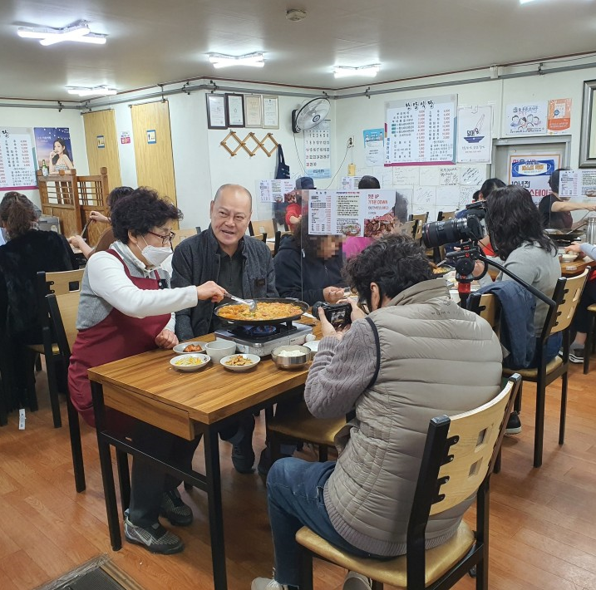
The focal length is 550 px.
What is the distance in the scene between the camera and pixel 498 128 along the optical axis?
6.17 metres

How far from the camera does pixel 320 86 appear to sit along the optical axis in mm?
7355

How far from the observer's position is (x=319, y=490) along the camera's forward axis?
1.45 m

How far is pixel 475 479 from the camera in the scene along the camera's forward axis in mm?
1334

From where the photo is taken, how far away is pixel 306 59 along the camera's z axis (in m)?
5.48

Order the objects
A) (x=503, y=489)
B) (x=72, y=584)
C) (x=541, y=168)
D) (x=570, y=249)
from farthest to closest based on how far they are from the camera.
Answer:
(x=541, y=168) > (x=570, y=249) > (x=503, y=489) > (x=72, y=584)

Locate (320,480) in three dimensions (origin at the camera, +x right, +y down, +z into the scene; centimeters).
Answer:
(6, 50, 148)

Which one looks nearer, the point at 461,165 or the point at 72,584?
the point at 72,584

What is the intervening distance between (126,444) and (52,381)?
1.40 metres

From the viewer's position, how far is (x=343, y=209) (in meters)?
2.61

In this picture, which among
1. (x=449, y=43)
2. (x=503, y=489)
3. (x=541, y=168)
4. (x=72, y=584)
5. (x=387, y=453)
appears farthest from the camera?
(x=541, y=168)

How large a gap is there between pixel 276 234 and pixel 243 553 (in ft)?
12.2

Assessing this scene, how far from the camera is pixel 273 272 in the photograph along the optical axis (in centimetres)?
272

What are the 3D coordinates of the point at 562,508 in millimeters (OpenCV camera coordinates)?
(1106, 892, 2301)

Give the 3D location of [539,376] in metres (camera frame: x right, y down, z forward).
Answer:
(1.12, 0.38, 2.55)

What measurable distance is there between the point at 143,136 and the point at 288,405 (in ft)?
19.5

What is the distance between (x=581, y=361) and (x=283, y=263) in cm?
247

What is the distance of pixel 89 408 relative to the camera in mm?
2109

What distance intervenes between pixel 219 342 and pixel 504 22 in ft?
12.3

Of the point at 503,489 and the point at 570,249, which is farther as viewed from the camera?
the point at 570,249

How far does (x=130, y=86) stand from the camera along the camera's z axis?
22.5 ft

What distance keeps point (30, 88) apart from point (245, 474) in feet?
20.3

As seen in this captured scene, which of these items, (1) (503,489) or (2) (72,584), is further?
(1) (503,489)
